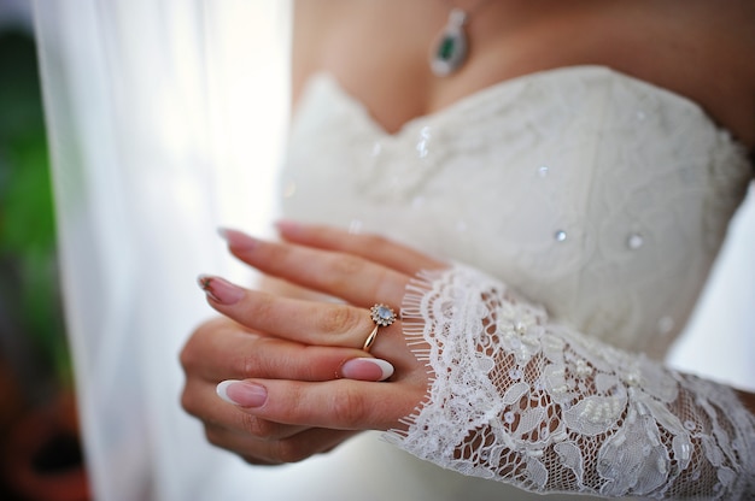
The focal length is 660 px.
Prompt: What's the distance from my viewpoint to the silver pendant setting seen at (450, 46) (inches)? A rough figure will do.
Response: The camera is 13 in from the silver pendant setting seen at (450, 46).

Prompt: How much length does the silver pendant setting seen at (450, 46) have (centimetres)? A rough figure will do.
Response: Roughly 3 cm at its longest.

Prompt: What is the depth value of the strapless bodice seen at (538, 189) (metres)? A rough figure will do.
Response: It's 0.28 m away.

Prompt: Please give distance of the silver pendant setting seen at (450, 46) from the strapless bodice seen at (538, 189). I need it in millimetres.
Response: 88 mm or so.

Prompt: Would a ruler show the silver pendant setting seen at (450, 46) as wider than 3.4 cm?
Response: Nope.

